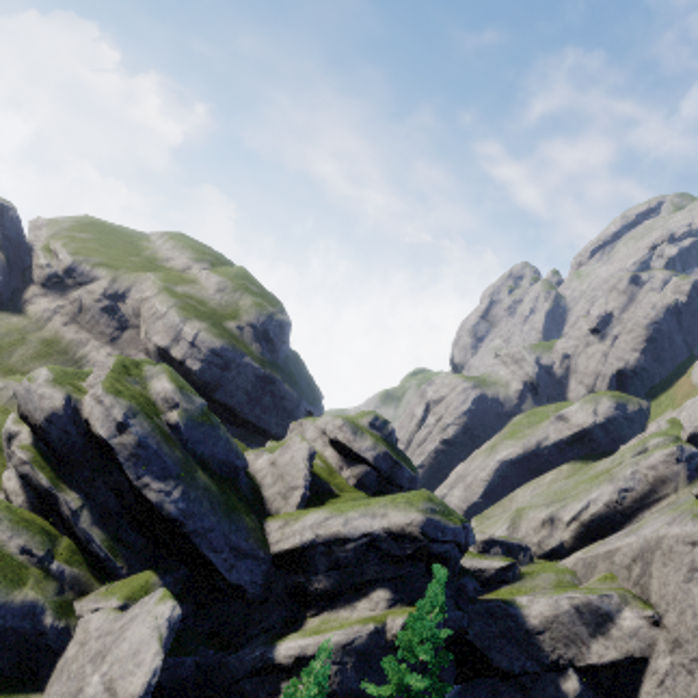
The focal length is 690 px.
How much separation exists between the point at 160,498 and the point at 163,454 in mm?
2366

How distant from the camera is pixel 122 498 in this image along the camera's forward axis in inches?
1742

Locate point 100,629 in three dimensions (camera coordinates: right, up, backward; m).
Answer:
(-11.40, -12.99, -38.83)

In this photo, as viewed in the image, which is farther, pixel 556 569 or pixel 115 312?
pixel 115 312

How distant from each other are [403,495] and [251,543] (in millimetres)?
8927

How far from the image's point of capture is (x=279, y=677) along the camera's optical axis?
41482 millimetres

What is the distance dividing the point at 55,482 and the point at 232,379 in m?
25.0

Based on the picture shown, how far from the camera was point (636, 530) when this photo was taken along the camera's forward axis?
161 feet

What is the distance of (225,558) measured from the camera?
42547 millimetres

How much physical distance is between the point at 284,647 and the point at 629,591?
22.0m

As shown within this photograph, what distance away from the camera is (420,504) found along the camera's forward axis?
140 feet

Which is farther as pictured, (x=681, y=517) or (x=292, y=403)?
(x=292, y=403)

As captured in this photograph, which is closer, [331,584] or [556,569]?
[331,584]

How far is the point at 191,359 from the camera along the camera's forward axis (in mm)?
66844

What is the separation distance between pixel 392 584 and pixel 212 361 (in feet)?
103

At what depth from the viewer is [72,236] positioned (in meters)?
80.9

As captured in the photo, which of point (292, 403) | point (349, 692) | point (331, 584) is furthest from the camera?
point (292, 403)

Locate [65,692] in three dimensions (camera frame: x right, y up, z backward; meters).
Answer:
(-12.30, -15.09, -37.49)

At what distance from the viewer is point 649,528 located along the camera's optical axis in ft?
156

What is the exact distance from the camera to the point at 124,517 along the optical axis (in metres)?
44.7

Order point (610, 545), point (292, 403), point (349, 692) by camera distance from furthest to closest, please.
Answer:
point (292, 403)
point (610, 545)
point (349, 692)

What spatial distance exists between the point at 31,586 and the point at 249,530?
10.7m

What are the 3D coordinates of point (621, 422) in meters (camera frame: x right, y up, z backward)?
(31.04, -8.09, -76.51)
